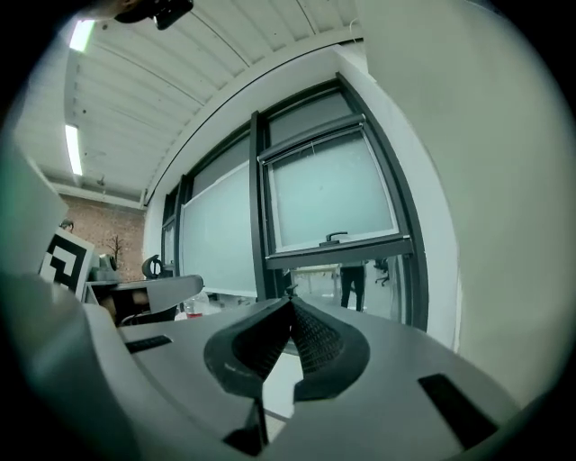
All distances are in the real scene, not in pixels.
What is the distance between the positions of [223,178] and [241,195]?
421 mm

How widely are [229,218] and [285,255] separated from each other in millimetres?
709

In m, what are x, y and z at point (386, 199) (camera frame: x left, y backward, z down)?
(-0.534, -0.656, -0.178)

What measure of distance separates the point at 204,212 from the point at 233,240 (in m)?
0.660

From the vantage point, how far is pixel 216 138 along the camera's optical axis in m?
1.372

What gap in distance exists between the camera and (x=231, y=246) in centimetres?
112.9

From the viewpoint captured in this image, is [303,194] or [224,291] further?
[224,291]

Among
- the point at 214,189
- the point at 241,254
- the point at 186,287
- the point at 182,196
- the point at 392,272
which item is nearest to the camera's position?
the point at 186,287

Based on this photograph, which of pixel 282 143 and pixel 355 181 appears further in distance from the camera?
pixel 282 143

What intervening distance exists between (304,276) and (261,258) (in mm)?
304

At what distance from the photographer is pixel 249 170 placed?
99.9 cm

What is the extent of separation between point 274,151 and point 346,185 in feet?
1.900

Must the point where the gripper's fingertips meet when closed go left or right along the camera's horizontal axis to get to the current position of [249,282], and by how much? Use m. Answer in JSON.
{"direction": "left", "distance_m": 0.312}

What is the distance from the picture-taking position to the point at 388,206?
64.9 centimetres

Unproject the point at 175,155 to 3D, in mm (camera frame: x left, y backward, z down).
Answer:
(1650, -1452, -1094)

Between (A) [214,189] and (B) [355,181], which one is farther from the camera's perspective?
(A) [214,189]

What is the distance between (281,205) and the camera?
96.4 centimetres

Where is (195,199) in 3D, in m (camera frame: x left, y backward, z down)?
(1.288, -1.597, -0.433)

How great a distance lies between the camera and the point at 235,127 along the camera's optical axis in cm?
128.5

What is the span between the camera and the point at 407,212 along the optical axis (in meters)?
0.517

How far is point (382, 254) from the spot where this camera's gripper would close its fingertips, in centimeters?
66.2

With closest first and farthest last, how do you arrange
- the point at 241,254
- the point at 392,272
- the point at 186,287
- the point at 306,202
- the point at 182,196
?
the point at 186,287 → the point at 392,272 → the point at 306,202 → the point at 241,254 → the point at 182,196

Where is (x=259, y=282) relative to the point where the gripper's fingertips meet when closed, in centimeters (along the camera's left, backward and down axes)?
(19.4, -72.9, 27.7)

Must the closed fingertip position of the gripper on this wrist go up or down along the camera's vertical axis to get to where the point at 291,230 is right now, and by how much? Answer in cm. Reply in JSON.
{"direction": "up", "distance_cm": 5.6}

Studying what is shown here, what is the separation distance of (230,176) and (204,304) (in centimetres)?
129.9

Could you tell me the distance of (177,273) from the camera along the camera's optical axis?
1.537m

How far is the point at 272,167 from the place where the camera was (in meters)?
1.039
